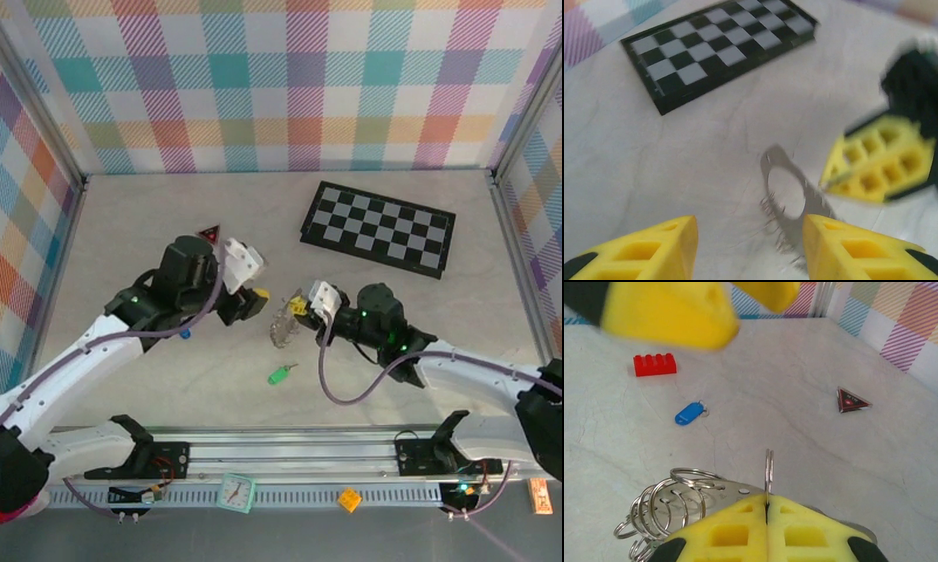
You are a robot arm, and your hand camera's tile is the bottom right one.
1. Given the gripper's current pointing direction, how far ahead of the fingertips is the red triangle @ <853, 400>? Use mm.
Approximately 352 millimeters.
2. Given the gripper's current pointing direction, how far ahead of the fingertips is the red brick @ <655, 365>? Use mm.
Approximately 344 millimeters.
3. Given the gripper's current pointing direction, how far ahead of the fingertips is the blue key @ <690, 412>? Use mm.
Approximately 261 millimeters.
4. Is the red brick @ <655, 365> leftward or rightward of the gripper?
Left.
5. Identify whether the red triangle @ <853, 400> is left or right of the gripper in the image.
Right.
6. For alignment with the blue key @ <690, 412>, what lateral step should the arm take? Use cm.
10.3 centimeters to the left.
